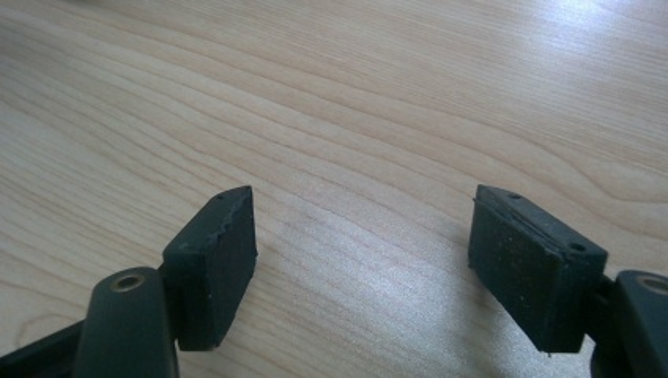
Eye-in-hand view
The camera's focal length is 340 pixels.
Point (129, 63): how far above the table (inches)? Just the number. 0.0
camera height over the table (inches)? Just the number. 4.2
